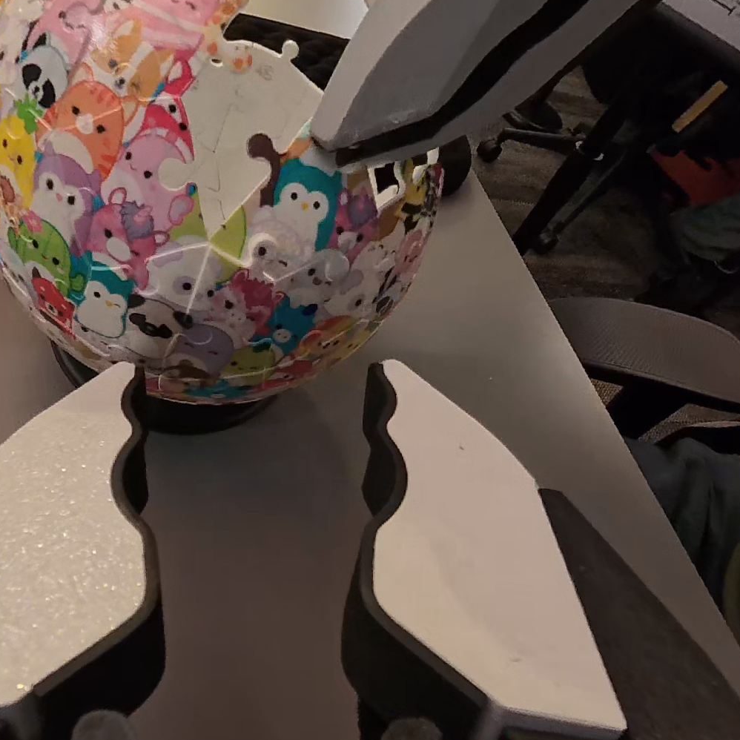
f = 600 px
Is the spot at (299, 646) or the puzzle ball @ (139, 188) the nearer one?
puzzle ball @ (139, 188)
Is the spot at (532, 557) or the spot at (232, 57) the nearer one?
spot at (532, 557)
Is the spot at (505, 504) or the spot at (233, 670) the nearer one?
spot at (505, 504)
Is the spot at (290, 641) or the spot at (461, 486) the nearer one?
spot at (461, 486)
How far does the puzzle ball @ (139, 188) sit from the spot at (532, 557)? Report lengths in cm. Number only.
9.5
